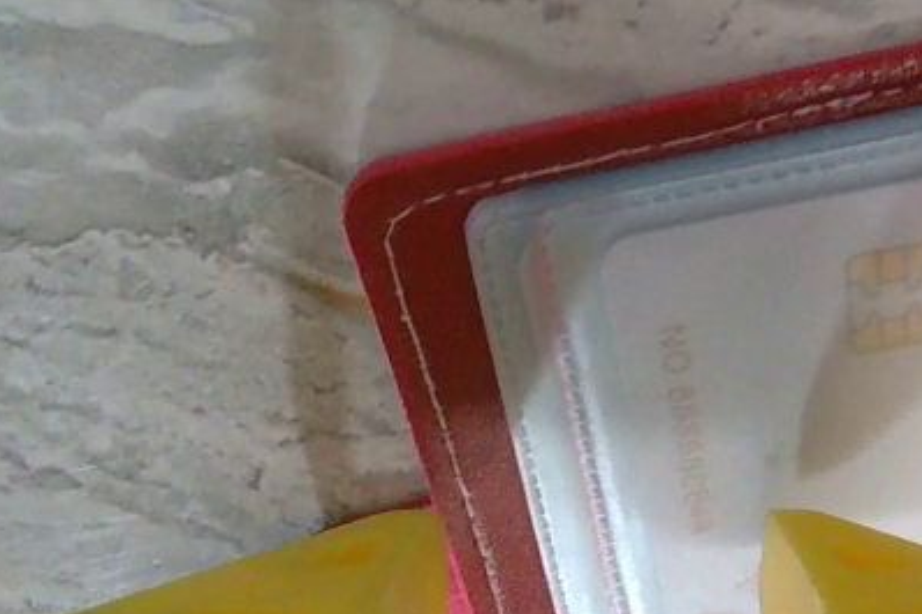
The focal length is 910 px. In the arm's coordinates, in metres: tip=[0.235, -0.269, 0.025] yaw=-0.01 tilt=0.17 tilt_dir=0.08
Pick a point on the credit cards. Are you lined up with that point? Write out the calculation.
Credit cards: at (858, 404)
Where the gripper would land: (596, 531)
Gap right in the image ≈ 0.026 m
Gap up in the image ≈ 0.015 m
Image right, in the arm's axes = (cos(yaw), sin(yaw)) = (cos(-0.01), sin(-0.01)) = (1.000, -0.010)
Image up, in the arm's axes = (-sin(yaw), cos(yaw)) = (0.010, 1.000)
Move = gap right × image right + gap up × image up = 0.026 × (1.000, -0.010) + 0.015 × (0.010, 1.000) = (0.026, 0.015) m
Goal = tip + move = (0.235, -0.269) + (0.026, 0.015) = (0.261, -0.254) m
Length of the move = √(0.026² + 0.015²) = 0.030 m
Lined up (within 0.02 m)? 0.030 ≥ 0.02, so no
